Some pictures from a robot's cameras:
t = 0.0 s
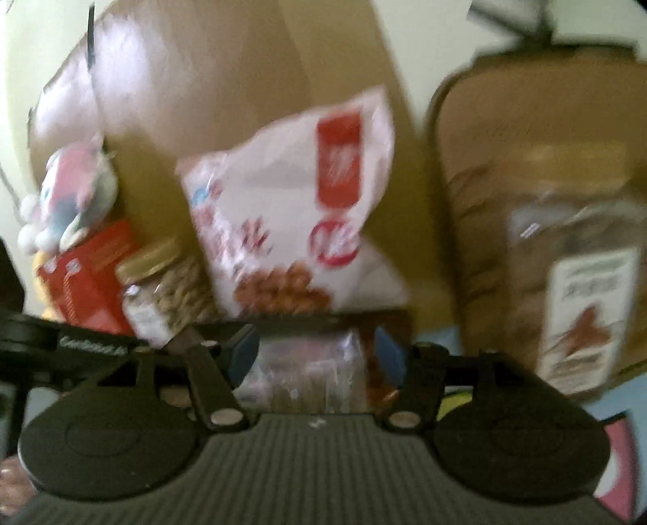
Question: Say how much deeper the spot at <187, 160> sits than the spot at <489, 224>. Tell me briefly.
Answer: That's about 70 mm.

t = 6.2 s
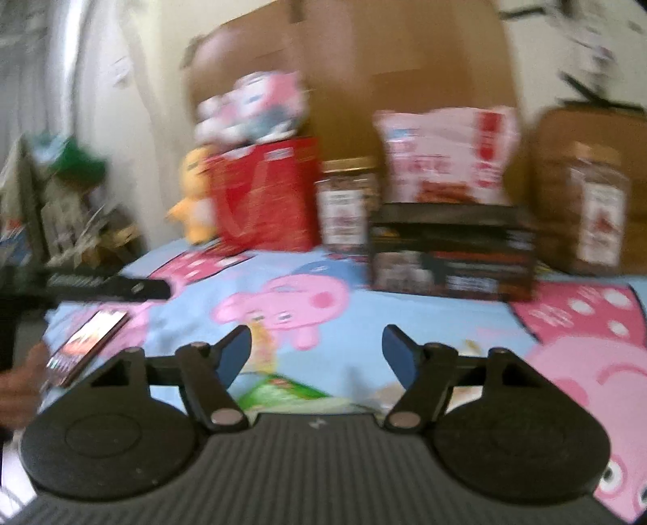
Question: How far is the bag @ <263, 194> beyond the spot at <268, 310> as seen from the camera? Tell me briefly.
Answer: Depth difference is 170 mm.

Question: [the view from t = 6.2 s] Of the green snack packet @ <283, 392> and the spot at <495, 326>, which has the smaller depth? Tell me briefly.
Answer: That's the green snack packet @ <283, 392>.

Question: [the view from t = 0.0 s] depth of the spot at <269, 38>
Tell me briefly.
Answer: 242 mm or so.

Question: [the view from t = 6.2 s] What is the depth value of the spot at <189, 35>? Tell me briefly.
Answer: It's 596 mm away.

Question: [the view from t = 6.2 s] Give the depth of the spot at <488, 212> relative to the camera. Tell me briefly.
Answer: 350 mm from the camera.

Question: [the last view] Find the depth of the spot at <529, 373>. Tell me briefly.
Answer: That's 64 mm.

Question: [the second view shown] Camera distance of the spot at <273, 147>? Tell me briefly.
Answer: Around 466 mm.

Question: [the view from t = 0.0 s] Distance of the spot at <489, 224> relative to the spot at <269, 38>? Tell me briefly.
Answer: I get 284 mm.

